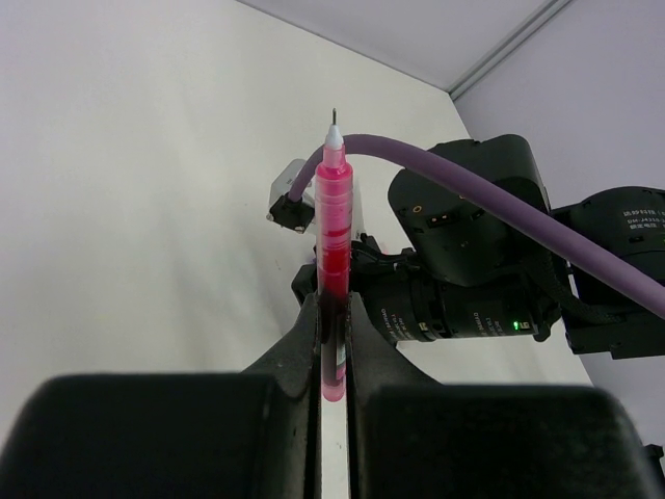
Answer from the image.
farther item, the spot at column 369, row 344 vs the spot at column 397, row 52:
spot at column 397, row 52
depth reading for the spot at column 440, row 113 (m):
0.825
depth reading for the spot at column 71, row 124 (m):
0.327
Euclidean the spot at column 86, row 115–the spot at column 71, row 124 (m):
0.017
the spot at column 86, row 115 distance from viewpoint (m):
0.339
front-most of the spot at column 4, row 312, the spot at column 162, row 169:
spot at column 4, row 312
straight-line distance the spot at column 4, row 312 to the spot at column 162, row 169 (m):
0.166
